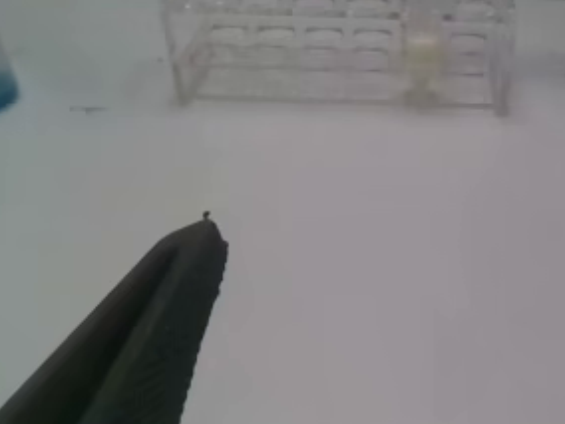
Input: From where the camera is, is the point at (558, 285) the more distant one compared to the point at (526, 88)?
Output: Nope
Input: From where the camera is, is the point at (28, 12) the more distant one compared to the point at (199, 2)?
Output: Yep
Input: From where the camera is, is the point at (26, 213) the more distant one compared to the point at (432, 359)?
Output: Yep
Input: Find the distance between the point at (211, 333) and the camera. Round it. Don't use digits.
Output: Twelve inches
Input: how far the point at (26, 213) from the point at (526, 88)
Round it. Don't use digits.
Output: Fourteen inches
